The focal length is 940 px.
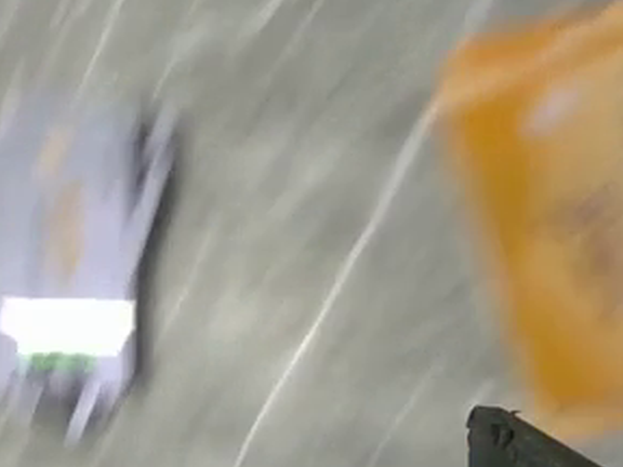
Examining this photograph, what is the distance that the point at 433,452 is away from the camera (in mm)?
257

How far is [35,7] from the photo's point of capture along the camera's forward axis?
0.308 metres

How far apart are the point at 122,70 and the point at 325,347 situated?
0.109 meters

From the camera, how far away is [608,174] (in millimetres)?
252

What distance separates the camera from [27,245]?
0.941 ft

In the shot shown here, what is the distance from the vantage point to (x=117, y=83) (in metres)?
0.297

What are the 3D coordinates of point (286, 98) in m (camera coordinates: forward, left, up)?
(0.282, 0.008, 0.039)

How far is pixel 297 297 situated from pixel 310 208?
0.085 feet

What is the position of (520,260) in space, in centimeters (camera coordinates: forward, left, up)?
(25.5, -5.4, -0.8)

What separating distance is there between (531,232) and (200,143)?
0.330 feet

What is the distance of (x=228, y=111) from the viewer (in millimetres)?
286

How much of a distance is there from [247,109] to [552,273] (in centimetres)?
10.0

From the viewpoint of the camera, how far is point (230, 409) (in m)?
0.272

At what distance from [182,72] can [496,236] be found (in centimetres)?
10.8

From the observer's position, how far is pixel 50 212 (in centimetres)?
28.6

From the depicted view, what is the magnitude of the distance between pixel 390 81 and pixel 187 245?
0.250ft

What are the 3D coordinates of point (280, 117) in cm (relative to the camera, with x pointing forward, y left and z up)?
(28.1, 1.0, 3.4)

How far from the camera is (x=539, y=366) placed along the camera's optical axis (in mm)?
250
